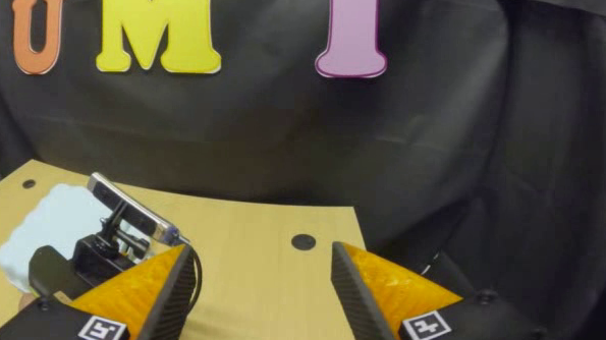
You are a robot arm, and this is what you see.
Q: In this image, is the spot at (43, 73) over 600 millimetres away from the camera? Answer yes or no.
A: yes
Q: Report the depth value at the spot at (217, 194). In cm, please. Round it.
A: Somewhere near 90 centimetres.
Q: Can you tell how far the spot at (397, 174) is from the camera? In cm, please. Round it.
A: 86 centimetres from the camera.
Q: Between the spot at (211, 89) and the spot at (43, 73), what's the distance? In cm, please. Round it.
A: Around 56 centimetres.
